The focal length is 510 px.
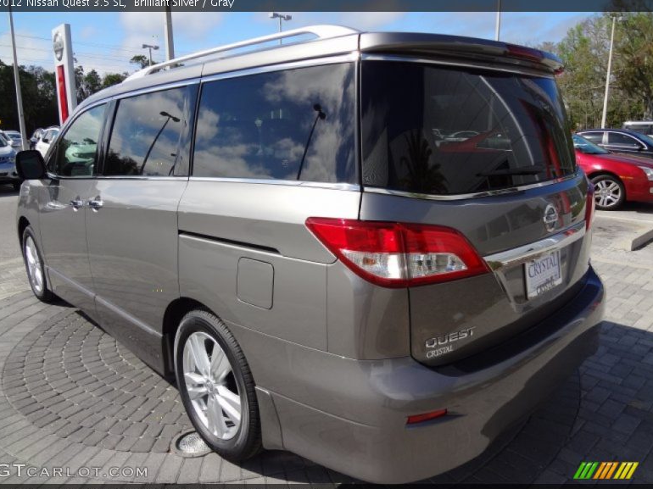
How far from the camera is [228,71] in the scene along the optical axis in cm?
249

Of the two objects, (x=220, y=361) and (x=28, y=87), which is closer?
(x=220, y=361)

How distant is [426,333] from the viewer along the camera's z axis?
1.85m

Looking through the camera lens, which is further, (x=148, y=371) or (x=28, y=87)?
(x=28, y=87)

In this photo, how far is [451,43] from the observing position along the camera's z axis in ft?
6.55

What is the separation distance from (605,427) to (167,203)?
8.78ft

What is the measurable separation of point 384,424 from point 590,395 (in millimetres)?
2016

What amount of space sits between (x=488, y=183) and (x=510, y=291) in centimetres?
45

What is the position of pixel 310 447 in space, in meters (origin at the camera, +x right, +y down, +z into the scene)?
(-0.06, 0.80, 2.01)

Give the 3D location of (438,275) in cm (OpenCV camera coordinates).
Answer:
(41, 11, 184)

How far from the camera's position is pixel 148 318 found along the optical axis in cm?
293

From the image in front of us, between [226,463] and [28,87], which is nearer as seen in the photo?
[226,463]

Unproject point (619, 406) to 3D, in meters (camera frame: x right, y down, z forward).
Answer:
(1.75, 0.97, 3.05)

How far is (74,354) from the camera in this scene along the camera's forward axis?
390 centimetres

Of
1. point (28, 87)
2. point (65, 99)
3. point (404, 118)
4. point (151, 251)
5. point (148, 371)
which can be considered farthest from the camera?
point (28, 87)

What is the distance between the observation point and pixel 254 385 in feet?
7.32

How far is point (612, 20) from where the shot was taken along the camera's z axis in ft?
123

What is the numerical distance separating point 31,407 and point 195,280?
166 centimetres

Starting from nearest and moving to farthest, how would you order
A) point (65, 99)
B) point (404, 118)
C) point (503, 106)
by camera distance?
point (404, 118)
point (503, 106)
point (65, 99)

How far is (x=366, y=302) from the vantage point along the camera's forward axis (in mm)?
1774

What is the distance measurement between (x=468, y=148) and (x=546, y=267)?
701 mm

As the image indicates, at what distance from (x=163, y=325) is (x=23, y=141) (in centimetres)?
3579

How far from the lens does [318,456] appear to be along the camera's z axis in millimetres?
1999
